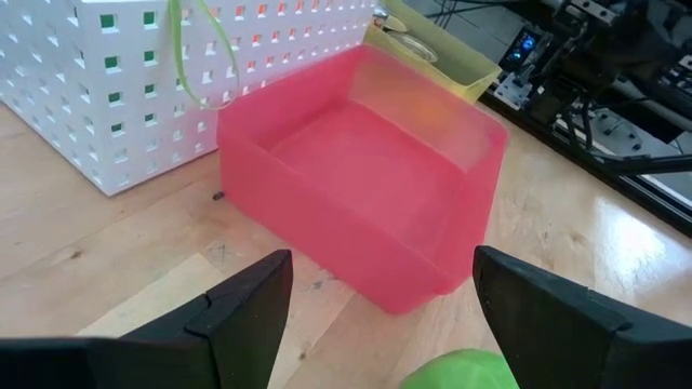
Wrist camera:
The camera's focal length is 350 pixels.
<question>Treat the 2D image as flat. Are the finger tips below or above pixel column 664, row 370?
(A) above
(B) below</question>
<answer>A</answer>
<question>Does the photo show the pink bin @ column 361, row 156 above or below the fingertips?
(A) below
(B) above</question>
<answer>B</answer>
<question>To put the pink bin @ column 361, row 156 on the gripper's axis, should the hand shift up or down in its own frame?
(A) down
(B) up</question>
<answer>A</answer>
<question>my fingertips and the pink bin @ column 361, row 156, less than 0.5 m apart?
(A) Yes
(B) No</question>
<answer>A</answer>
